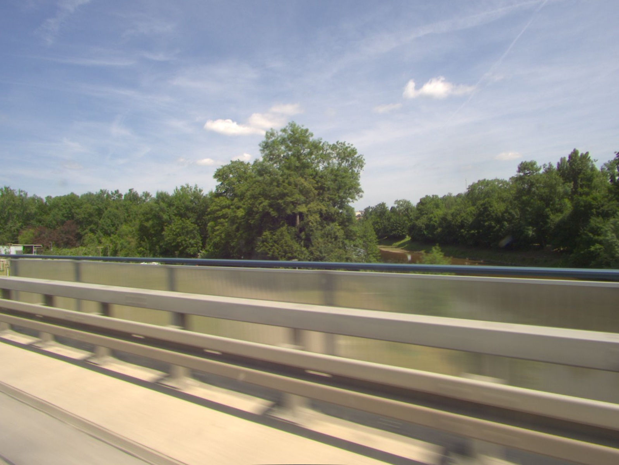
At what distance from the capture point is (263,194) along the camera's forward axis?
45.2 meters

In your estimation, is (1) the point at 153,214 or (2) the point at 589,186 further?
(2) the point at 589,186

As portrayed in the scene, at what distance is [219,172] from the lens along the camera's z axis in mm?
59543

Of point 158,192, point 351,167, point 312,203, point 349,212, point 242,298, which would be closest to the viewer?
point 242,298

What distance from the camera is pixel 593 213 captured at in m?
77.7

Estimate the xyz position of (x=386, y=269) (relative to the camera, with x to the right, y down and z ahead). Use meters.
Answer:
(0.71, 0.33, 3.55)

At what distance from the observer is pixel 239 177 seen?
5846cm

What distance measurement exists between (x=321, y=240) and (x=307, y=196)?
564 centimetres

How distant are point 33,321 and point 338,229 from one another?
45387 millimetres

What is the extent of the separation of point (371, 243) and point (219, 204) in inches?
1021

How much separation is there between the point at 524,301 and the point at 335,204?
52.1m

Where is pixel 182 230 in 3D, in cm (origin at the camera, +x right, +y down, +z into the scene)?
(-2260, -33, 6649)

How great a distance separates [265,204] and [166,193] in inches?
1403

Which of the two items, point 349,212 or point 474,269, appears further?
point 349,212

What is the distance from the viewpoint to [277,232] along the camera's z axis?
147ft

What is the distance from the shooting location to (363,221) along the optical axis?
65406mm

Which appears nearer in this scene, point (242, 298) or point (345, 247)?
point (242, 298)

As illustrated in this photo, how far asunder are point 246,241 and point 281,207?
25.1ft

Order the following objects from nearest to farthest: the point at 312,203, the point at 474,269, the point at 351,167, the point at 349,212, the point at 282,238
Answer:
the point at 474,269
the point at 282,238
the point at 312,203
the point at 349,212
the point at 351,167

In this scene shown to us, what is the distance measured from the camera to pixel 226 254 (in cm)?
6821

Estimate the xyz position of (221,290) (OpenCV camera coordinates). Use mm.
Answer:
(-1076, 675, 4565)

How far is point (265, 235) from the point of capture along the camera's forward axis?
144 ft

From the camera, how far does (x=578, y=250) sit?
78.4 m
